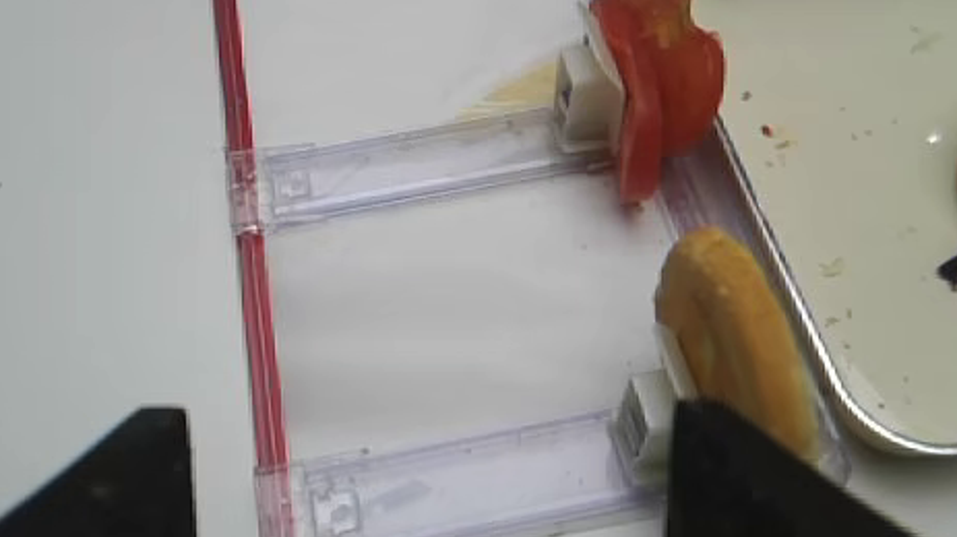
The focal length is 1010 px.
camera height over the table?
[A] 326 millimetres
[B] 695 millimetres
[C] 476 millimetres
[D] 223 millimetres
A
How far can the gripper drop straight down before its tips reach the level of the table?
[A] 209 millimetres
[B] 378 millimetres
A
